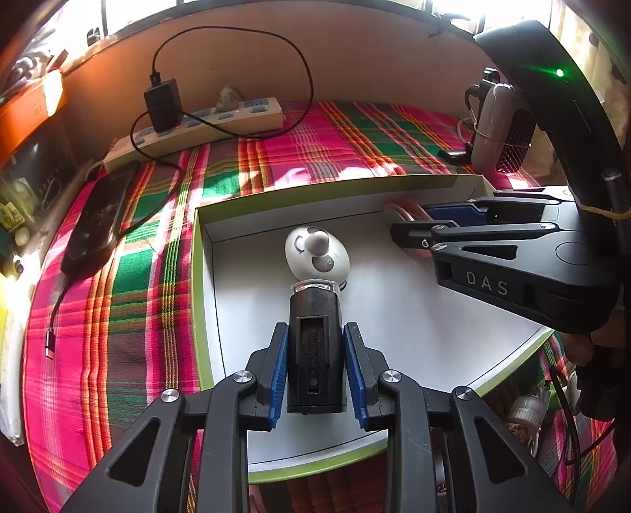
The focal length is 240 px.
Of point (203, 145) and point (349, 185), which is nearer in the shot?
point (349, 185)

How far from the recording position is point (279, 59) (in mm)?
276

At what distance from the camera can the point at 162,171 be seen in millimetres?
223

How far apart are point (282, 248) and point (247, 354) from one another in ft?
0.236

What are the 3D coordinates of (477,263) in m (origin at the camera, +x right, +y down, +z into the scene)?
(0.057, -0.002, 0.072)

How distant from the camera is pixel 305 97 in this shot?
34.3 centimetres

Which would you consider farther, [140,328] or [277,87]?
[277,87]

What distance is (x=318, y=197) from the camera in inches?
6.15

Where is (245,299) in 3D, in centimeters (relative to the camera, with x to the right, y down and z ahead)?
(-4.2, 1.9, 13.9)

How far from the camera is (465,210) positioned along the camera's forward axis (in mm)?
134

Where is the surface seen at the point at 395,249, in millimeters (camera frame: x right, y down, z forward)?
(57, -13, 166)

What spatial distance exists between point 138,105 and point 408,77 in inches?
19.02

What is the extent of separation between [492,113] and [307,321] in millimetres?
294

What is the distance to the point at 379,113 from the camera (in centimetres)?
33.4

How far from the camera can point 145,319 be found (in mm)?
129

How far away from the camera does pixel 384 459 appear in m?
0.093

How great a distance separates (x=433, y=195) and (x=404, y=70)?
332mm

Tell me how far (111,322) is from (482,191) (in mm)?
325

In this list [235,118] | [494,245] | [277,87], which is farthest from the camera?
[277,87]

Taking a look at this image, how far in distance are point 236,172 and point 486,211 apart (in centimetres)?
20.9

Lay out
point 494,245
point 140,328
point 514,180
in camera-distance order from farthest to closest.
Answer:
point 514,180 > point 140,328 > point 494,245

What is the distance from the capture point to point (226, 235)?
0.520 feet

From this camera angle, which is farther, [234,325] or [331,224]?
[331,224]
